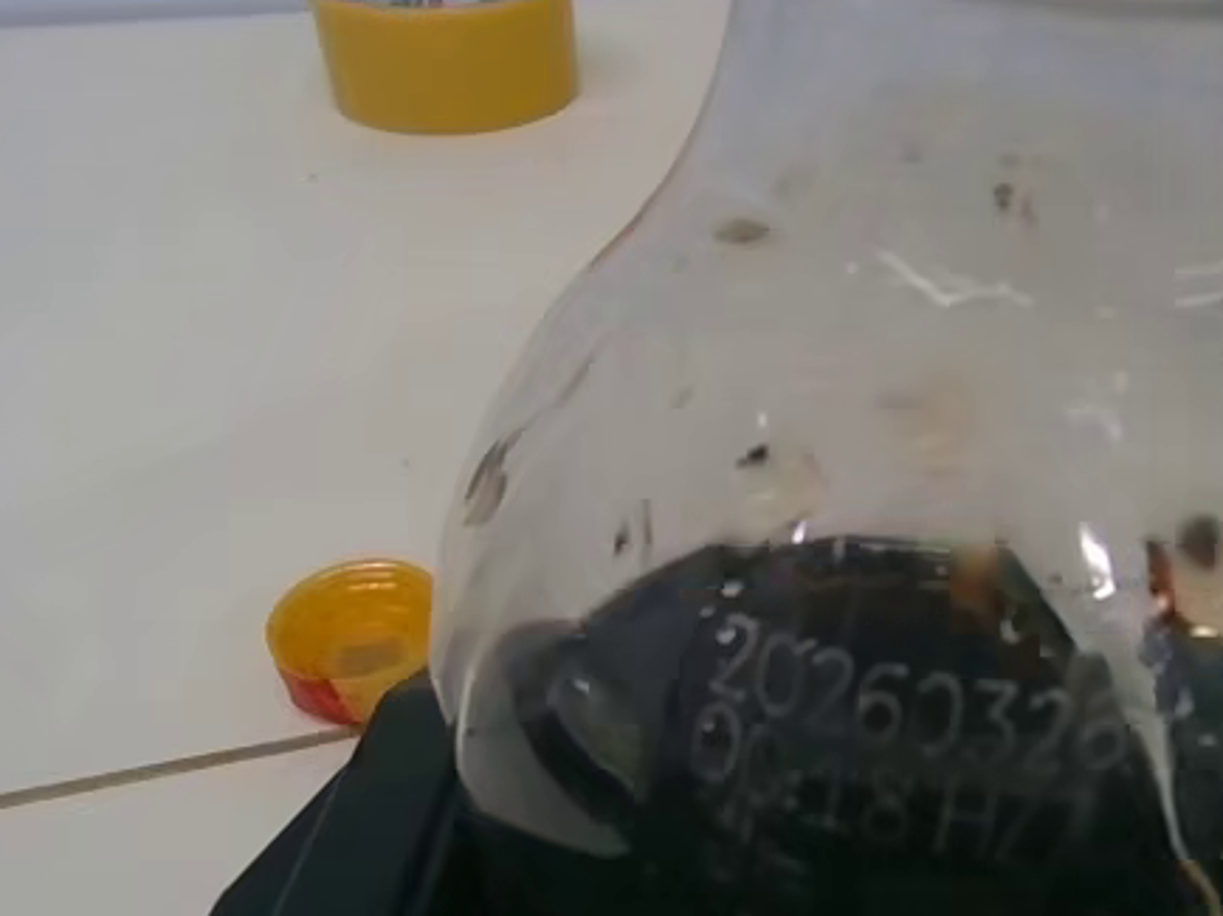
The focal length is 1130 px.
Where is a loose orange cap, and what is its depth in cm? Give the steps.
Pixel: (348, 635)
Endpoints: (288, 693), (421, 566)
Span in pixels = √((421 − 288)² + (693 − 566)²) = 184 px
True span ≈ 3.0 cm
Depth = focal length × true span / span in pixels = 1130 × 3.0 / 184 = 18.4 cm
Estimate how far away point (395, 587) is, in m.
0.195
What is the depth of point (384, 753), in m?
0.071
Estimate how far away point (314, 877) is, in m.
0.063
